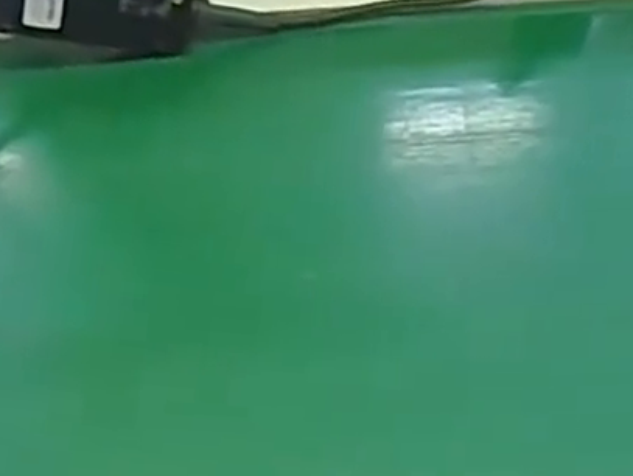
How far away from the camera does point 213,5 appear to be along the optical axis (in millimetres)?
645

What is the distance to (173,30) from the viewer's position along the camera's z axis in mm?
643

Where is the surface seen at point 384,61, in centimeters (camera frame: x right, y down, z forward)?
(4.6, -11.9, 69.9)

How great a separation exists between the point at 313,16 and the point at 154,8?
10.3 centimetres

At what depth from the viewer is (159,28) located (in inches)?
25.19

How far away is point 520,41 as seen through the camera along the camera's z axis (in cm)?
70.7

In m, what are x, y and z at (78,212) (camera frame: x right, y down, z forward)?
(-0.149, -0.016, 0.677)

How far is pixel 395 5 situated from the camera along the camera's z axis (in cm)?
67.8

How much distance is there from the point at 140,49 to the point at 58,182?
0.330ft

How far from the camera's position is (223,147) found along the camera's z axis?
0.688 m

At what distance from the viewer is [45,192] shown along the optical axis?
2.208 feet

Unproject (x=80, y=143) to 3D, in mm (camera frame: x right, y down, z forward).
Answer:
(-148, -60, 676)

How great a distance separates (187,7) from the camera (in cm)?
63.6

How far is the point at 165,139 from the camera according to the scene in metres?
0.682

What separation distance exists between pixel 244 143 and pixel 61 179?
117mm

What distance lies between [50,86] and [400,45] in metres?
0.229
